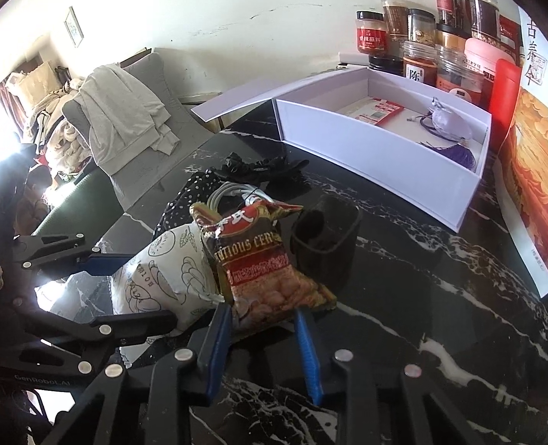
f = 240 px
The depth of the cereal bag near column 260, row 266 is 12 centimeters.
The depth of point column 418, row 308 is 13 centimeters.
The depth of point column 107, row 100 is 62 centimeters.
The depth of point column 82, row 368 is 6 centimeters.
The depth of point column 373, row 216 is 19 centimeters.
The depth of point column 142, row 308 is 13 centimeters.
